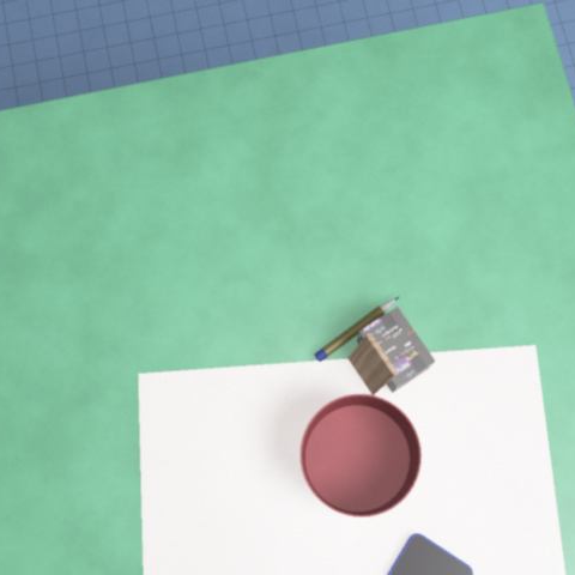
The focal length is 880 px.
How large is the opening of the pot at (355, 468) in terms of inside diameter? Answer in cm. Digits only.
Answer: 10.5
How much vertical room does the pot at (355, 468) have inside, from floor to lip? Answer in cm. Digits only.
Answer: 7.2
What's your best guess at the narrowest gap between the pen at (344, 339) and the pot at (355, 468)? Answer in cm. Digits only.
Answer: 4.7
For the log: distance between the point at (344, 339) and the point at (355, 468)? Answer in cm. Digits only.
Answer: 12.7
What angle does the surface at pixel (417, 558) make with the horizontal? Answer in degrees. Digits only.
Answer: 0
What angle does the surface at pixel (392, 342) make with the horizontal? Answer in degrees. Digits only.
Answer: 0
